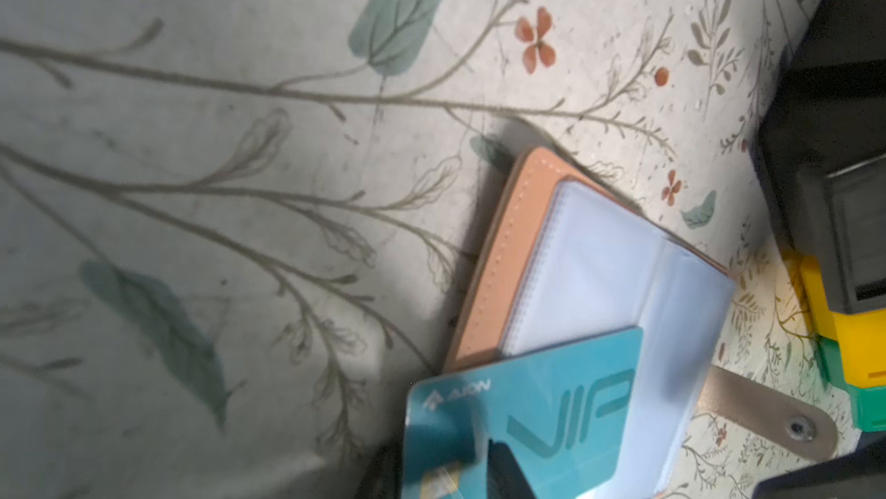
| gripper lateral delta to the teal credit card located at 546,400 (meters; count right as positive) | 0.03 |
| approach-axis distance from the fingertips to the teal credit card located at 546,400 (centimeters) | 2 |
